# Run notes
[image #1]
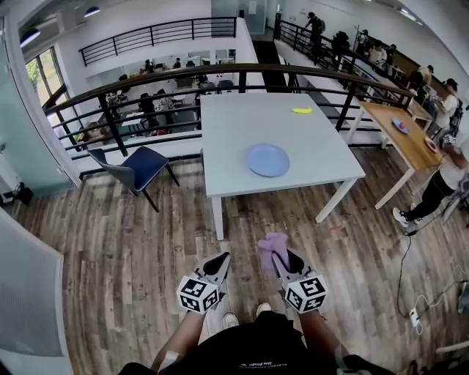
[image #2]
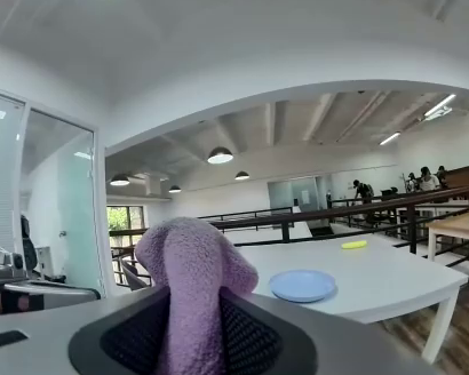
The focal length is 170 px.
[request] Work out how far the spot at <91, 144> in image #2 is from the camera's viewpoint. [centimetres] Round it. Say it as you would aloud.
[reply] one hundred ninety centimetres
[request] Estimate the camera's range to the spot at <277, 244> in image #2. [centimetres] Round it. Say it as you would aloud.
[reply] one hundred fifty centimetres
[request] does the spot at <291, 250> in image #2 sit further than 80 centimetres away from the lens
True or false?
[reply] true
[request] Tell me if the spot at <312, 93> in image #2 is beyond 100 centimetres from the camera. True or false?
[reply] true
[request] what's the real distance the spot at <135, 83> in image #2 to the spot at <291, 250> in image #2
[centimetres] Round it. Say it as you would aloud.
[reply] three hundred four centimetres
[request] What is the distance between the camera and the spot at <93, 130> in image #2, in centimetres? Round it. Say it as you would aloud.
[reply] one hundred ninety centimetres
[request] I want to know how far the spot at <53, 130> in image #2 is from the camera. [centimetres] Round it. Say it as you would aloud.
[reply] one hundred thirty-nine centimetres
